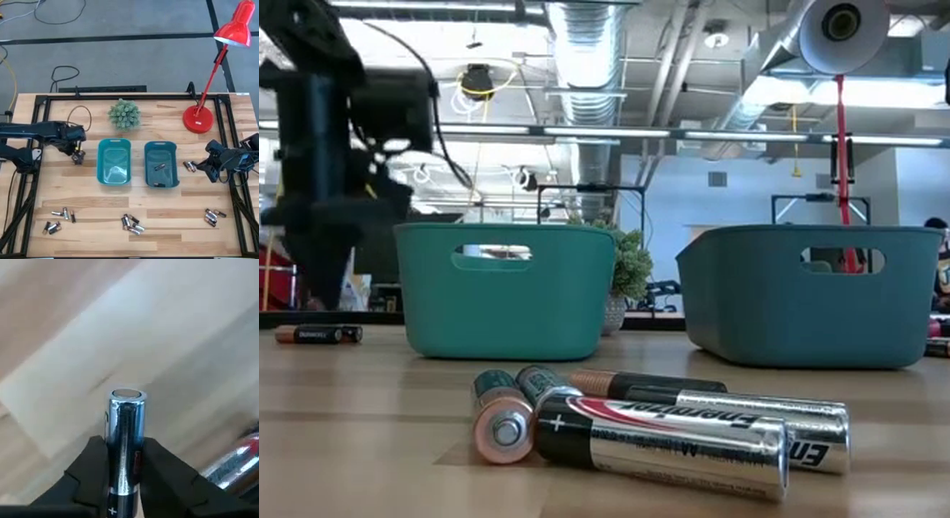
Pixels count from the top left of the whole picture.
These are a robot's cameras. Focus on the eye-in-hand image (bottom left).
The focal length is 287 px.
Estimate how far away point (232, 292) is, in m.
0.11
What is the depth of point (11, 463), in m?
0.14
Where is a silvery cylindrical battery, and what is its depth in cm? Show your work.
Pixel: (123, 452)
Opposite edges: (108, 454), (140, 456)
Apparent size = sqrt((140 - 108)^2 + (456 - 454)^2) = 32 px
Actual size ≈ 1.0 cm
Depth = focal length * actual size / apparent size = 287 * 1.0 / 32 = 9.0 cm
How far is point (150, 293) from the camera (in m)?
0.12
